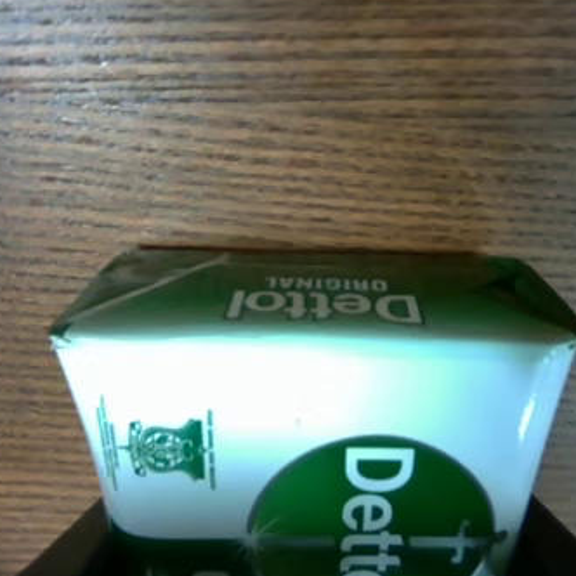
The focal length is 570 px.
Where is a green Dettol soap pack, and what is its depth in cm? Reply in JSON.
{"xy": [318, 391], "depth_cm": 6.0}
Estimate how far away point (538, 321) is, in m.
0.061
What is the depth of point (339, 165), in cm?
7.8
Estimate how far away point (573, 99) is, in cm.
7.4
